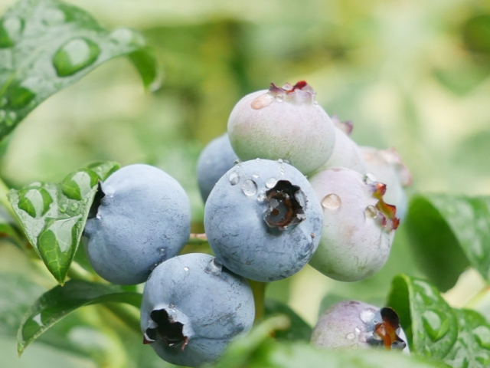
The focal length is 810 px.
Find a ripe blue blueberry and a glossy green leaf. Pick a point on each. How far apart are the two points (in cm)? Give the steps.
Ripe blue blueberry: pixel (262, 220), depth ~ 9.6 cm
Glossy green leaf: pixel (67, 304), depth ~ 11.0 cm
Difference in the image plane ~ 2.9 cm
Depth difference = 11.0 - 9.6 = 1.4 cm
Straight-line distance = sqrt(difference in the image plane**2 + depth difference**2) = sqrt(2.9**2 + 1.4**2) = 3.2 cm
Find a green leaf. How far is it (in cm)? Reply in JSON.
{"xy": [59, 215], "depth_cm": 10.5}
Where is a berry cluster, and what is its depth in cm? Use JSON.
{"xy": [253, 226], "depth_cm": 9.7}
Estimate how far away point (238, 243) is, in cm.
9.7
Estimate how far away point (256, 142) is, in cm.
10.8
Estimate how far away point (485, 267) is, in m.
0.14
